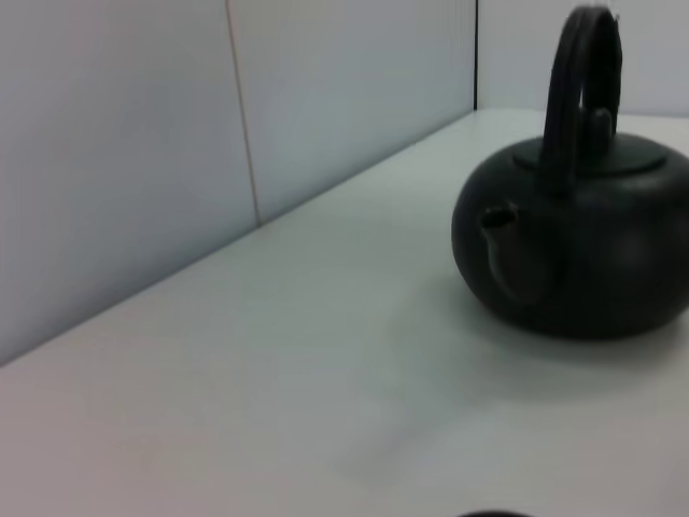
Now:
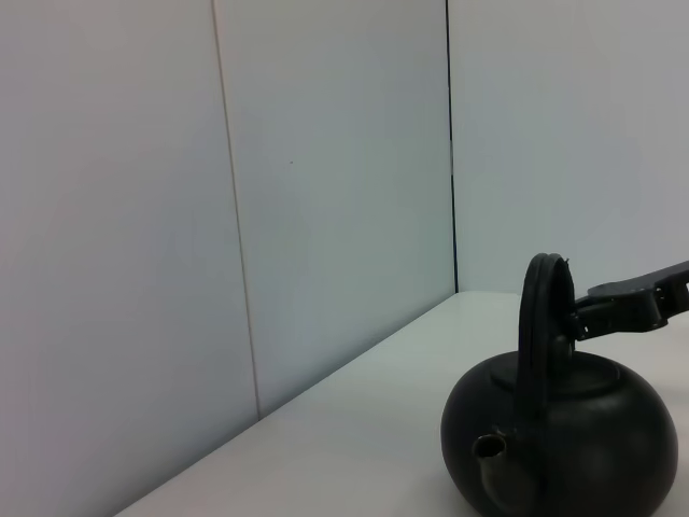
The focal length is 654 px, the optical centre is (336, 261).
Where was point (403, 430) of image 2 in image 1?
[409, 236]
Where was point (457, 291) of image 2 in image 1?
[475, 108]
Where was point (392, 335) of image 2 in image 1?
[403, 151]
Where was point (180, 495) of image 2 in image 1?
[171, 294]
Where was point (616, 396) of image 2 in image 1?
[658, 176]
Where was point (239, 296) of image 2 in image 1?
[230, 89]
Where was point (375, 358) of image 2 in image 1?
[383, 172]
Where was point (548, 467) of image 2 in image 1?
[571, 251]
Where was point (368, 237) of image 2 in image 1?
[379, 35]
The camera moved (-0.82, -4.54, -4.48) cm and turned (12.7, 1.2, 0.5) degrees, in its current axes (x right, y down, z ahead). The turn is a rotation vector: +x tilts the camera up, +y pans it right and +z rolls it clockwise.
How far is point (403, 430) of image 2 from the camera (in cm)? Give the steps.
Same point in image 1: (409, 236)
Lens distortion: small
With the camera's turn undone = (409, 236) rotated by (-12.7, -1.2, -0.5) degrees = (397, 382)
Disparity in y = 382 − 430 = -48 px
Pixels from centre = 382 − 261 = 121 px
Depth = (focal length × move down − pixels from centre × move ahead) / disparity = (654 × (-4.54) − 121 × (-4.48)) / (-48) = (-2969.16 − (-542.08)) / (-48) = -2427.08 / (-48) = 50.6 cm
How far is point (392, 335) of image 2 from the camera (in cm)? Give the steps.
Same point in image 1: (403, 151)
Lens distortion: small
With the camera's turn undone = (403, 151) rotated by (-12.7, -1.2, -0.5) degrees = (388, 297)
Disparity in y = 297 − 335 = -38 px
Pixels from centre = 297 − 261 = 36 px
Depth = (focal length × move down − pixels from centre × move ahead) / disparity = (654 × (-4.54) − 36 × (-4.48)) / (-38) = (-2969.16 − (-161.28)) / (-38) = -2807.88 / (-38) = 73.9 cm
